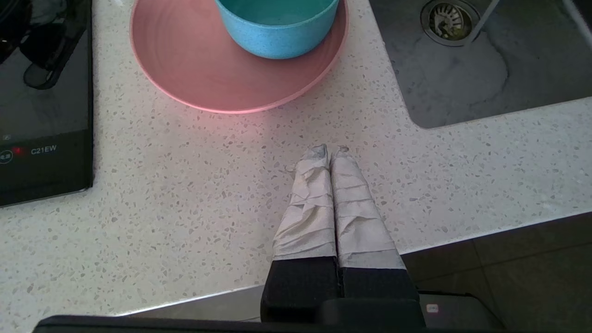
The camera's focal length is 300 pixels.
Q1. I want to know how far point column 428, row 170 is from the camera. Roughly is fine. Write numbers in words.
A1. two hundred seventy-five millimetres

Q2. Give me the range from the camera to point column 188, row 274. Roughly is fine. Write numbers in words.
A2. two hundred forty-five millimetres

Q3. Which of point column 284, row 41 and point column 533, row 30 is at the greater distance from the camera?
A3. point column 533, row 30

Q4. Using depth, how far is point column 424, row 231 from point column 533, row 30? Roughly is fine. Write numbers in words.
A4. two hundred fifty-nine millimetres

